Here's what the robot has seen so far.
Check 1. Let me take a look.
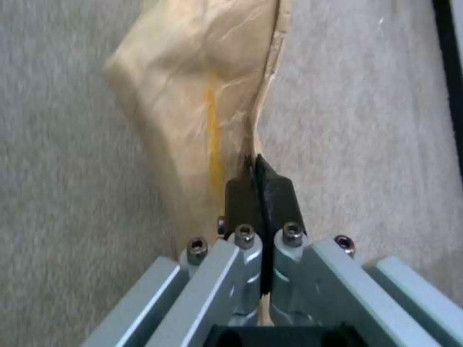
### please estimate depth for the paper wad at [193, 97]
0.141 m

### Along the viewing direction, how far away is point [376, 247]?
0.399 m

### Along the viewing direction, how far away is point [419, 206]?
0.541 m

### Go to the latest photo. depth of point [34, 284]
0.146 m

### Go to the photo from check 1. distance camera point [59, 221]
0.157 m

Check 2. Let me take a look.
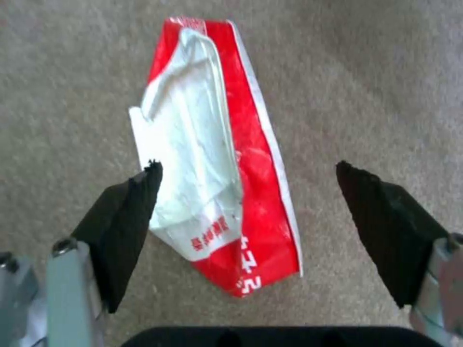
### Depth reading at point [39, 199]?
0.142 m

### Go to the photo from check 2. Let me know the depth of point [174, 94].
0.149 m

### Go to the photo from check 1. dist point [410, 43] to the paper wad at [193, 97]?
0.744 m

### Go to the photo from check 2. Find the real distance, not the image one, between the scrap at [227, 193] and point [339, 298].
0.117 m

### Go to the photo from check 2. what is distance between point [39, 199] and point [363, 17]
0.309 m

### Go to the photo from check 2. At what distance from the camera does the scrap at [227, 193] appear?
0.148 m

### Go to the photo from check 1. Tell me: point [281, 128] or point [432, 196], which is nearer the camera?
point [281, 128]

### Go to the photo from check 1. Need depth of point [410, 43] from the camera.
0.632 m

